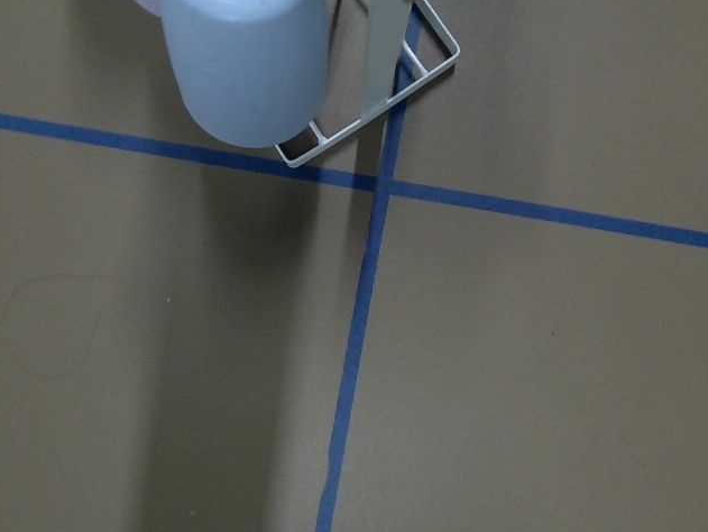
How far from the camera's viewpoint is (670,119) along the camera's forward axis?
34.3 cm

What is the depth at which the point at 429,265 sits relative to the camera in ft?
1.12

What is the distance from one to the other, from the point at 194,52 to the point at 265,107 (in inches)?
1.67

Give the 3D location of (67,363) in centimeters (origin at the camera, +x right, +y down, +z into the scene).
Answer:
(-18.8, 6.4, 34.0)

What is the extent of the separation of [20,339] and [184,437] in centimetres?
12.6

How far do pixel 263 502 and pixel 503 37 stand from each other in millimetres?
345

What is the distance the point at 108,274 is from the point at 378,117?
8.10 inches

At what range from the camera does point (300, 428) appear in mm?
341

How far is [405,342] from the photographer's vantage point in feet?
1.12

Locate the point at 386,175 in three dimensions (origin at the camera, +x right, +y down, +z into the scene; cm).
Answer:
(2.1, -6.0, 34.1)

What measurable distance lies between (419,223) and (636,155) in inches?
5.96

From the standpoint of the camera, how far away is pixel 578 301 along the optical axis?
34.2cm

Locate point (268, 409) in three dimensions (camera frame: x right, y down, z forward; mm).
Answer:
(-56, 94, 341)

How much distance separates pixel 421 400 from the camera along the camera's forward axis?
1.120 feet

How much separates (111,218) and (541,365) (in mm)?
299

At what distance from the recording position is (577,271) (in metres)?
0.34

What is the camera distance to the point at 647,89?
1.124 ft

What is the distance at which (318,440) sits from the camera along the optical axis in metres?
0.34
